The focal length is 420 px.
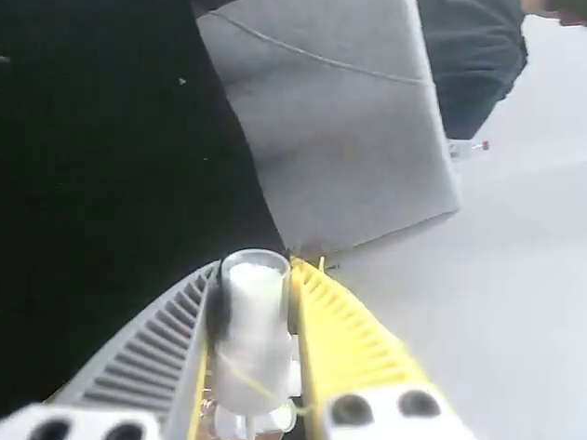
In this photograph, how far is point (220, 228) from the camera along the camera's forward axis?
446 mm

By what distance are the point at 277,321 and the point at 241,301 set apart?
0.01 metres

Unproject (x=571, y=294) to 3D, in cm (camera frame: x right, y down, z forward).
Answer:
(75.5, 20.2, 117.3)

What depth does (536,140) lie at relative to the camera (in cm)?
165.5

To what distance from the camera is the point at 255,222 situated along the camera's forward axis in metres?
0.50

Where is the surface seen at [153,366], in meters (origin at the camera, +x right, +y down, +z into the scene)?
(-0.029, 0.031, 0.089)

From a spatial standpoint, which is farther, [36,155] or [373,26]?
[373,26]

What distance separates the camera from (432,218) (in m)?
0.58

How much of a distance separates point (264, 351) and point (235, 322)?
0.01 m

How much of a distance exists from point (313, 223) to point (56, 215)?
1.266 feet

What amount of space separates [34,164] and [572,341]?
1.20 metres

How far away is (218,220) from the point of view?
446mm

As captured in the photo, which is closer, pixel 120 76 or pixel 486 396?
pixel 120 76

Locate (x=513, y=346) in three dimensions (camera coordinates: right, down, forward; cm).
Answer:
(56.7, 32.7, 111.8)

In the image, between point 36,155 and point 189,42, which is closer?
point 36,155

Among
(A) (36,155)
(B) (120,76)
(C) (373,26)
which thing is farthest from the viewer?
(C) (373,26)

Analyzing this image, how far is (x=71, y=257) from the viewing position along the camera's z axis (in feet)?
0.97

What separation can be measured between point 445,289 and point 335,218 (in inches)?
37.14

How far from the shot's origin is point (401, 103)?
50.9 centimetres

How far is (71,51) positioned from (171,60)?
114mm

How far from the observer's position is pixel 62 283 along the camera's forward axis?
0.934 feet

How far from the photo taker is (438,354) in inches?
47.33

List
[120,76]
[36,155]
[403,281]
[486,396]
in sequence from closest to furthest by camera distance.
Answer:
[36,155]
[120,76]
[486,396]
[403,281]
